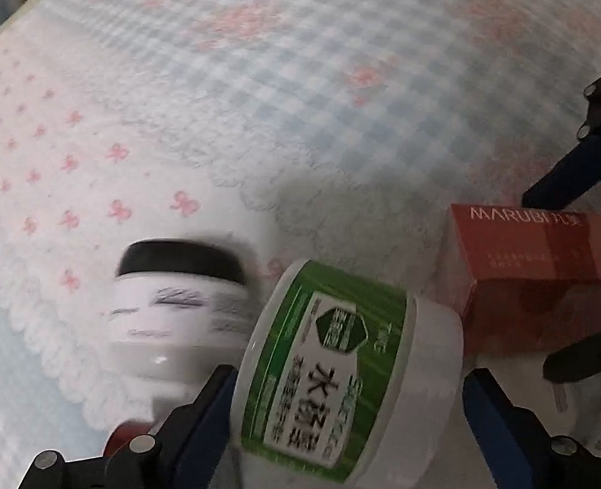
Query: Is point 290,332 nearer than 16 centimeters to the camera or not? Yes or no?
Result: Yes.
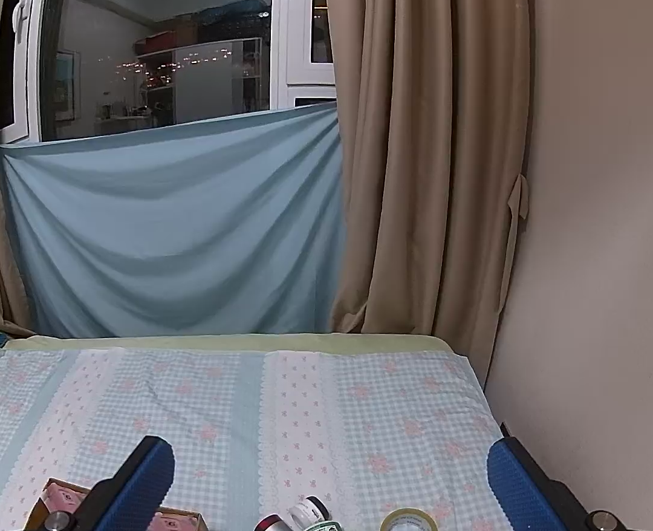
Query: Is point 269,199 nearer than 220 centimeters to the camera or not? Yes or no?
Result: Yes.
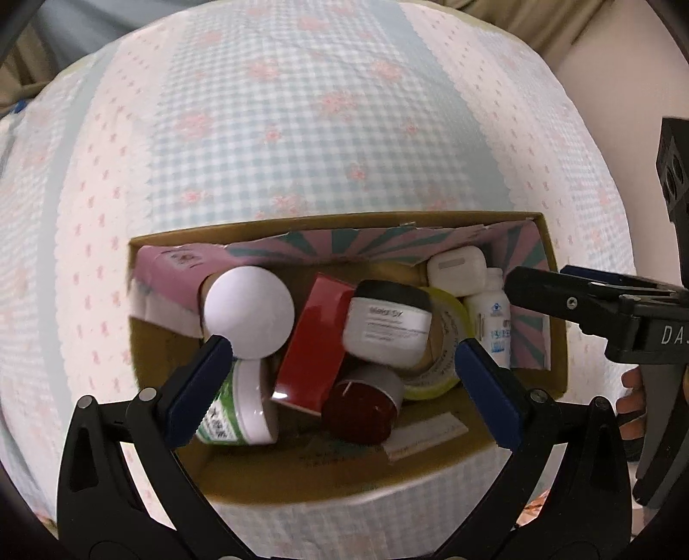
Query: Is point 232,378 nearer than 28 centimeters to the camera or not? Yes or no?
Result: Yes.
